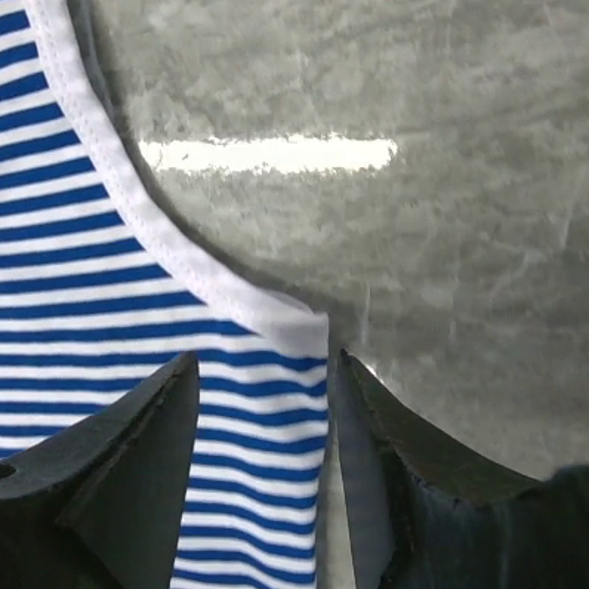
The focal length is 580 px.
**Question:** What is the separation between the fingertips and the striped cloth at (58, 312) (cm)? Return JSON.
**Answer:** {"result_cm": 9.7}

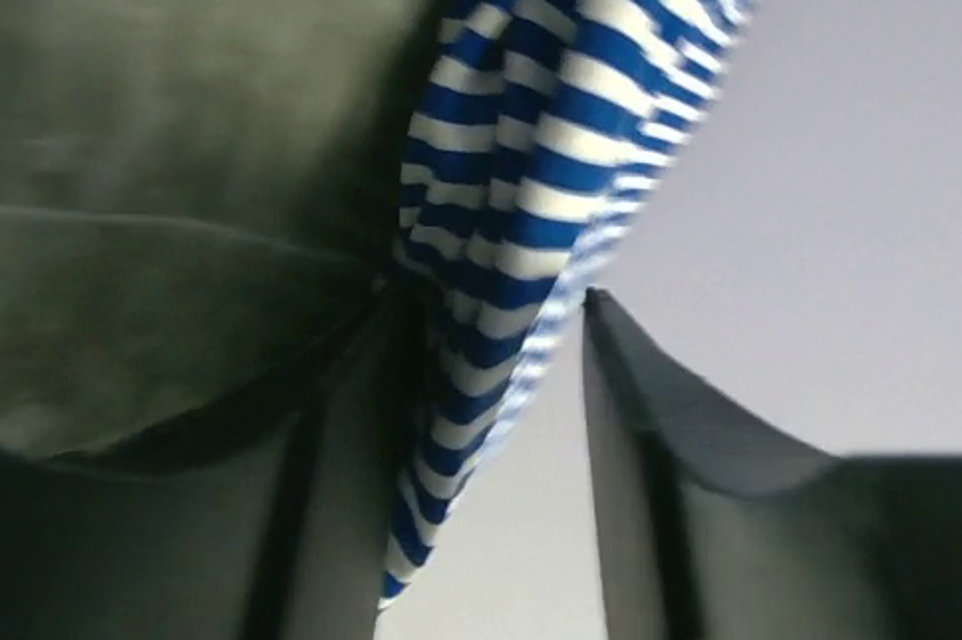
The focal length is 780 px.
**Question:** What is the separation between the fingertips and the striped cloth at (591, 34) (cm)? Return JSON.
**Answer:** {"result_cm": 6.8}

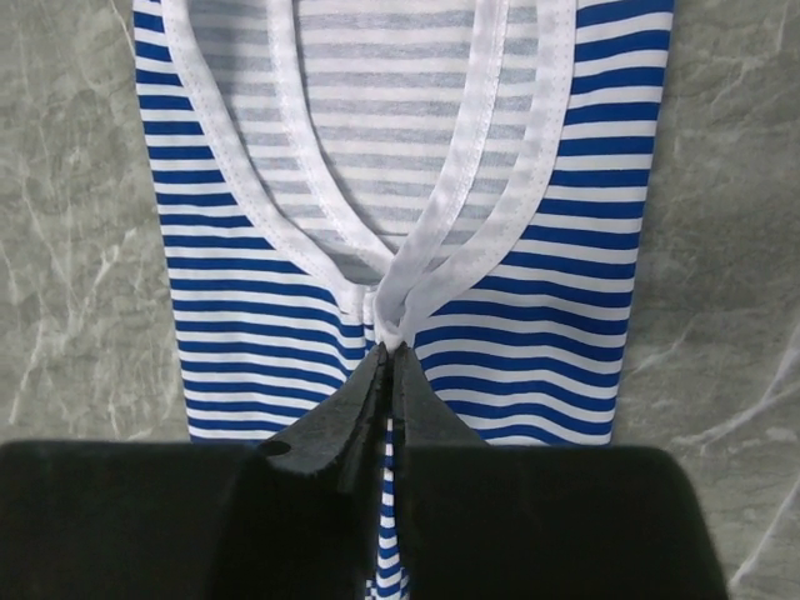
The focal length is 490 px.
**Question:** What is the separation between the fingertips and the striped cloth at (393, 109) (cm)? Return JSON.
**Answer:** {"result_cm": 8.9}

